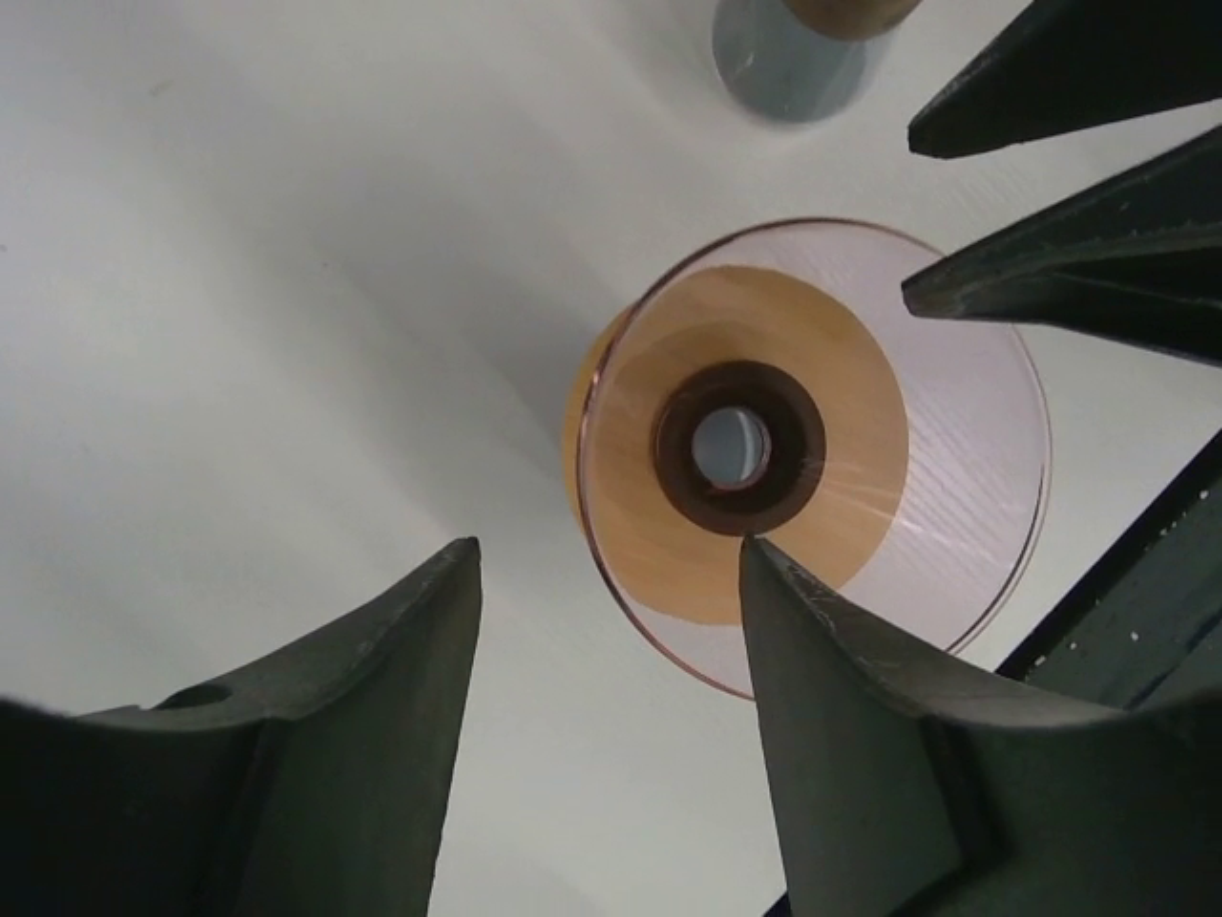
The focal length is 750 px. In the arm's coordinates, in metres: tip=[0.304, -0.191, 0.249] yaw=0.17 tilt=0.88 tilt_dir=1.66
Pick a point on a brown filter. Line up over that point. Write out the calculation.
Brown filter: at (860, 27)
Going straight down, the gripper lands at: (587, 517)
Offset right in the image ≈ 0.120 m
Offset up in the image ≈ 0.199 m
Image right, in the arm's axes = (cos(yaw), sin(yaw)) = (cos(0.17), sin(0.17)) = (0.986, 0.169)
Image up, in the arm's axes = (-sin(yaw), cos(yaw)) = (-0.169, 0.986)
Move = offset right * image right + offset up * image up = 0.120 * (0.986, 0.169) + 0.199 * (-0.169, 0.986) = (0.085, 0.216) m
New position = tip + move = (0.304, -0.191) + (0.085, 0.216) = (0.389, 0.025) m
Distance to move = sqrt(0.085^2 + 0.216^2) = 0.232 m
Lined up before moving (within 0.02 m)? 0.232 >= 0.02, so no
